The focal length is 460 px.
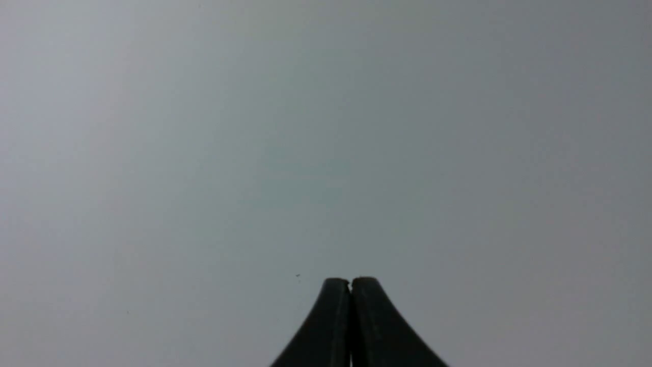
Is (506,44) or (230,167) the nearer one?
(506,44)

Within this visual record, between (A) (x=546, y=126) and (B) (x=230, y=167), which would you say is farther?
(B) (x=230, y=167)

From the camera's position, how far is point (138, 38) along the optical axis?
625mm

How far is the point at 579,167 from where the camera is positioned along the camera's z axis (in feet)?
1.714

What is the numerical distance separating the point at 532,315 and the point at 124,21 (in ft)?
2.105

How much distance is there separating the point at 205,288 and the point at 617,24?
0.596 meters

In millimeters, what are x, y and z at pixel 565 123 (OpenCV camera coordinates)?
(259, -78, 526)

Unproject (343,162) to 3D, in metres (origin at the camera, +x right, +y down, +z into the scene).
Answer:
(0.009, -0.037, 0.584)

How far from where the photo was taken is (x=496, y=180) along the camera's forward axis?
0.543m

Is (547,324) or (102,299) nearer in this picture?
(547,324)

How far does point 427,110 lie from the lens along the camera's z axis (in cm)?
55.9

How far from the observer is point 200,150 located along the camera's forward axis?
62.1cm

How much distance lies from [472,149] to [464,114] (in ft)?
0.139

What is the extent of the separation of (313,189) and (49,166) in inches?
15.57

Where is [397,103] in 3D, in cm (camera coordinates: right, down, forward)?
(7.5, -10.8, 56.7)

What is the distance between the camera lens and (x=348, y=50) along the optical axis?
22.44 inches

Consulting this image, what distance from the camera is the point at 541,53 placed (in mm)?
531

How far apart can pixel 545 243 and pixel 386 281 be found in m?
0.190

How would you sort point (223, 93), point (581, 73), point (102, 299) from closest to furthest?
point (581, 73), point (223, 93), point (102, 299)

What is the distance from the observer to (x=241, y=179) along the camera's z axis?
2.012 feet

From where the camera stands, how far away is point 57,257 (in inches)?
26.80

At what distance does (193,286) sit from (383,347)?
59.9cm

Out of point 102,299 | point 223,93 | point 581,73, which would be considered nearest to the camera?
point 581,73
